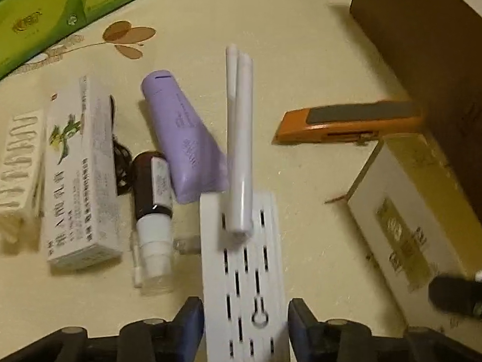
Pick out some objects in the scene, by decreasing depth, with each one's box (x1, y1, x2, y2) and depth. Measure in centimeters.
- orange utility knife: [273, 100, 424, 144], 27.0 cm
- purple tube: [141, 70, 228, 204], 24.4 cm
- white box: [42, 76, 122, 269], 18.7 cm

